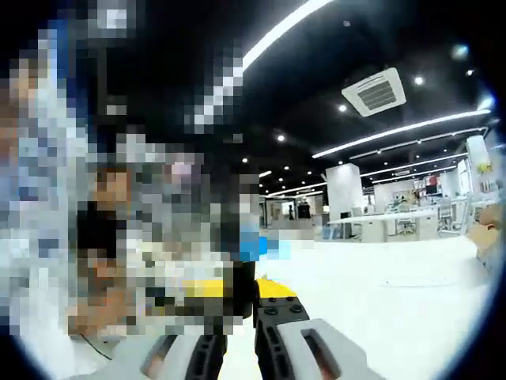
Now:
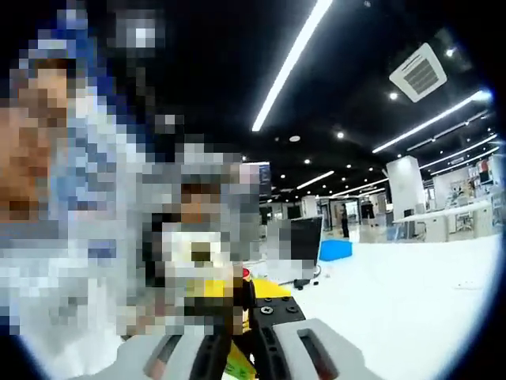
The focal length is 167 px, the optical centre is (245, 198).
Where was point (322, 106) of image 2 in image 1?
[268, 109]
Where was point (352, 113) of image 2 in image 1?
[296, 119]
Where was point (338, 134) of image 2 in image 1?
[279, 137]
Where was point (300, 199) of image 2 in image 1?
[234, 195]
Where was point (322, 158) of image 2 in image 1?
[260, 158]
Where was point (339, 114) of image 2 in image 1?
[284, 119]
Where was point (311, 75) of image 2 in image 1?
[262, 78]
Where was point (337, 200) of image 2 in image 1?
[273, 200]
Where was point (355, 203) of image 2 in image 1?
[291, 203]
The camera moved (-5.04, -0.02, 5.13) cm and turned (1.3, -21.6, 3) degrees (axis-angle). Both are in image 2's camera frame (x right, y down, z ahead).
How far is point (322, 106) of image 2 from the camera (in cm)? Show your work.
Match in image 1: (268, 109)
Lens distortion: too large to triangulate
Estimated depth ≈ 235.3 cm
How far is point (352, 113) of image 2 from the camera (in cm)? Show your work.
Match in image 1: (296, 119)
Lens distortion: too large to triangulate
Estimated depth ≈ 241.5 cm
